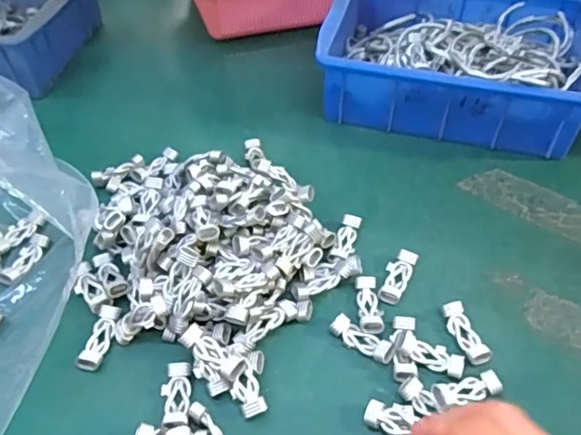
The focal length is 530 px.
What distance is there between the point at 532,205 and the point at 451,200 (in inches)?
2.56

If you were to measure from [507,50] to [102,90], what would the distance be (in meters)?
0.393

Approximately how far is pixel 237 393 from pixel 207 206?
0.437 feet

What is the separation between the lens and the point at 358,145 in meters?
0.495

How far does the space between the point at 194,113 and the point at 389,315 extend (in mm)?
284

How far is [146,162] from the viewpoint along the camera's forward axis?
0.467m

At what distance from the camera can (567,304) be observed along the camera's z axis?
380 mm

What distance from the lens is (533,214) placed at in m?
0.433

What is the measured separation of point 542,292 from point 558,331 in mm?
30

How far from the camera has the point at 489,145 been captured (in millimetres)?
482

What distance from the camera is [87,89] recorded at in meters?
0.553

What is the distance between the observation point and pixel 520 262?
40.0 cm

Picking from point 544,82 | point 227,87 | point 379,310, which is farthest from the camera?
point 227,87

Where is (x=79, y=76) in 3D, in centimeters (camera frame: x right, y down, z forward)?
(-22.6, -15.1, 57.0)

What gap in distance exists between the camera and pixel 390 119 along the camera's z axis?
19.36 inches

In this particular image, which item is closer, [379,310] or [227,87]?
[379,310]

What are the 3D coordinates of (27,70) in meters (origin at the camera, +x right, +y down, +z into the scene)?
(-0.253, -0.141, 0.515)

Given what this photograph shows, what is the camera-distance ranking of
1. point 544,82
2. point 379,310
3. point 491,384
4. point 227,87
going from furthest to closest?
point 227,87
point 544,82
point 379,310
point 491,384

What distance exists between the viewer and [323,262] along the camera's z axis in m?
0.395

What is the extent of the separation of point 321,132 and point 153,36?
254 mm

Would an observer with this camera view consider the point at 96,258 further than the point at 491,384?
Yes

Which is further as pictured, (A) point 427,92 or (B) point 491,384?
(A) point 427,92

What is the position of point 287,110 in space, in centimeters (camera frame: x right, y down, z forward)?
(-0.3, -10.6, 53.0)
